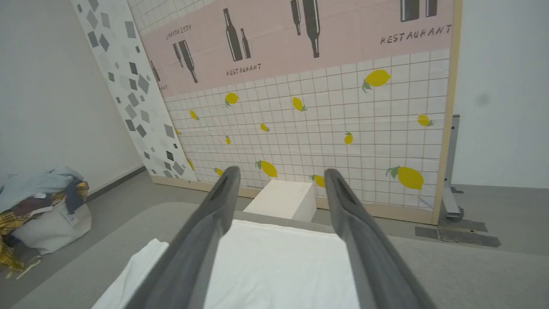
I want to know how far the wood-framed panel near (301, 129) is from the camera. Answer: 88.2 cm
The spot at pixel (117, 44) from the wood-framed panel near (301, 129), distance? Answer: 114.9 cm
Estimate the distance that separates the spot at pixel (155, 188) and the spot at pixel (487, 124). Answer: 194.6 cm
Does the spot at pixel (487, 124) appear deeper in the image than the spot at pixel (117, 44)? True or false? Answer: false
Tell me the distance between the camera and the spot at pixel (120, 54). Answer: 118.9 cm
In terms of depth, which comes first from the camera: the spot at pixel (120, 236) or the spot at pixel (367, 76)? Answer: the spot at pixel (120, 236)
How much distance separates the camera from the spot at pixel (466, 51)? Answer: 67.2 cm
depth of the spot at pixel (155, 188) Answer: 164.7 cm
